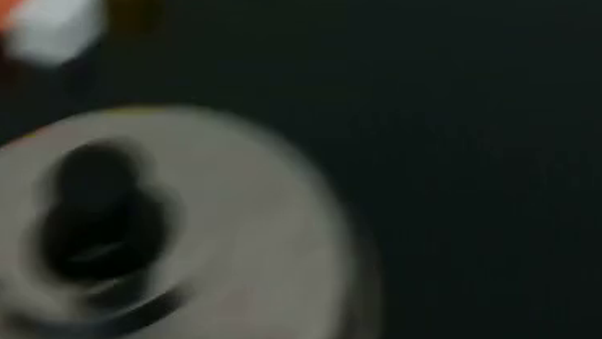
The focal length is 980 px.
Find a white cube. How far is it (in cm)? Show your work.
Location: (59, 17)
Endpoints: (9, 13), (101, 33)
Apparent size = sqrt((101 - 9)^2 + (33 - 13)^2) = 94 px
Real size: about 5.1 cm
Depth = focal length * real size / apparent size = 980 * 5.1 / 94 = 53.2 cm
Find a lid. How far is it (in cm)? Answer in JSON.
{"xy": [138, 284], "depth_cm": 36.0}
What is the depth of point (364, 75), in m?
0.529
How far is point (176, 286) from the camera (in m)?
0.363
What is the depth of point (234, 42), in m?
0.547
